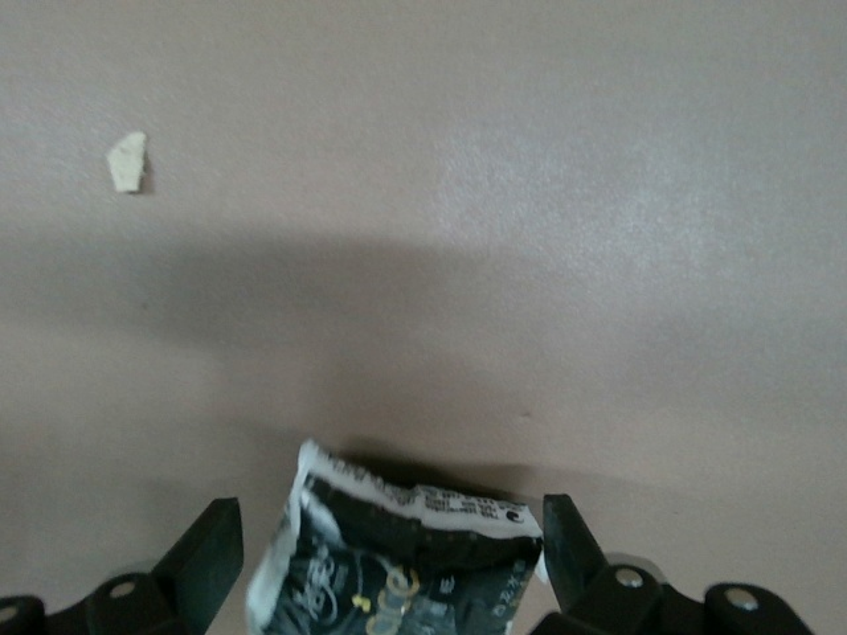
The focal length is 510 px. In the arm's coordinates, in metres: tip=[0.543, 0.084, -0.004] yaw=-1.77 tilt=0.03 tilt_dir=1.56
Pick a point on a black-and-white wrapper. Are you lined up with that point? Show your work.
Black-and-white wrapper: pixel (399, 557)
Spot straight below the gripper: (393, 505)
Offset right in the picture ≈ 0.004 m
Offset up in the picture ≈ 0.002 m
Picture right, in the arm's axes = (cos(yaw), sin(yaw)) = (cos(-1.77), sin(-1.77)) = (-0.198, -0.980)
Picture up, in the arm's axes = (-sin(yaw), cos(yaw)) = (0.980, -0.198)
Move = offset right * picture right + offset up * picture up = 0.004 * (-0.198, -0.980) + 0.002 * (0.980, -0.198) = (0.001, -0.004) m
Goal = tip + move = (0.543, 0.084) + (0.001, -0.004) = (0.544, 0.080) m
Length of the move = sqrt(0.001^2 + (-0.004)^2) = 0.004 m
Lined up (within 0.02 m)? 0.004 < 0.02, so yes
